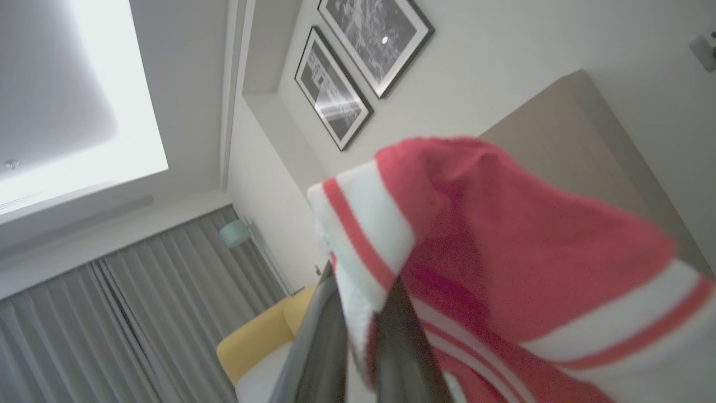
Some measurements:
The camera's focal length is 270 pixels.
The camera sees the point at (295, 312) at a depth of 2.1 meters.
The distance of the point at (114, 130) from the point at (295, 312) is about 1.9 meters.
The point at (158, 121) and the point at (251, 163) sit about 0.8 meters from each other.
